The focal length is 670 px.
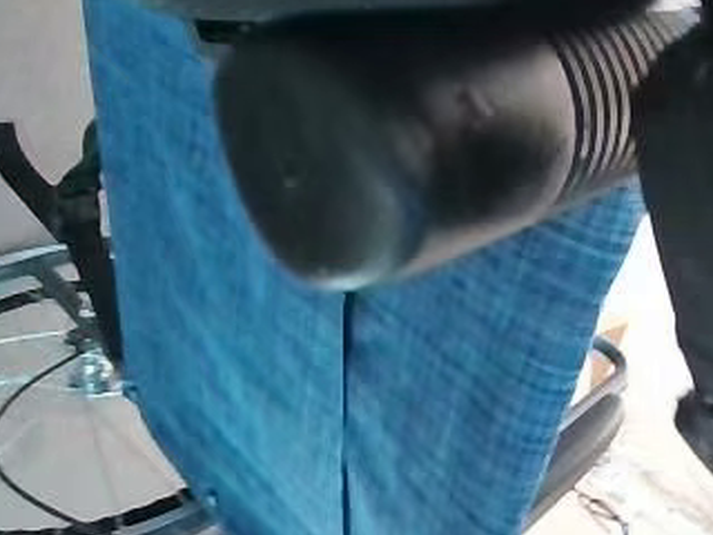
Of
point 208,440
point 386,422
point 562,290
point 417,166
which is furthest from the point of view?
point 208,440

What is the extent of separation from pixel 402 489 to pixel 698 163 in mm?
256

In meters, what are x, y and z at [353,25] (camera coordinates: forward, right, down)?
(0.071, 0.000, -0.026)

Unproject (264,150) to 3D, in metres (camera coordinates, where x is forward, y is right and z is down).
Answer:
(0.079, -0.011, -0.014)

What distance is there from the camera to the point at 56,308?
866mm

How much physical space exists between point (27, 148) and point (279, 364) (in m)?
0.587

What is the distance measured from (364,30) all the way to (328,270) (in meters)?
0.028

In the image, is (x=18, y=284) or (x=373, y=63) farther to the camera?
(x=18, y=284)

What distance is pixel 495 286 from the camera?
216 millimetres

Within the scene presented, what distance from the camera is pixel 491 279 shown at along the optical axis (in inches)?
8.51

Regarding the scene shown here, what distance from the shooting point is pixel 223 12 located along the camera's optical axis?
0.246ft

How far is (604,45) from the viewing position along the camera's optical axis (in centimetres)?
8.2

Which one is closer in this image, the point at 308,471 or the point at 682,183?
the point at 682,183

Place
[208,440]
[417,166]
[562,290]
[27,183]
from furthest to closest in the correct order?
[27,183] > [208,440] > [562,290] > [417,166]

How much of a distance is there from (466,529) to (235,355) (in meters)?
0.171

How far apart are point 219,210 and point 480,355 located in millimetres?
167

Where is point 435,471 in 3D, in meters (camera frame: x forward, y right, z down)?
(0.274, 0.033, 0.082)

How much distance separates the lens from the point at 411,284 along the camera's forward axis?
0.248 metres

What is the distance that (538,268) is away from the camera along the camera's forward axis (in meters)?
0.201

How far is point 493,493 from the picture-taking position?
0.818 feet

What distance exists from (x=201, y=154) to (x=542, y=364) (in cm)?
20.2

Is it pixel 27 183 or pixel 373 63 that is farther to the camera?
pixel 27 183

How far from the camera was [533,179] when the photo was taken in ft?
0.261
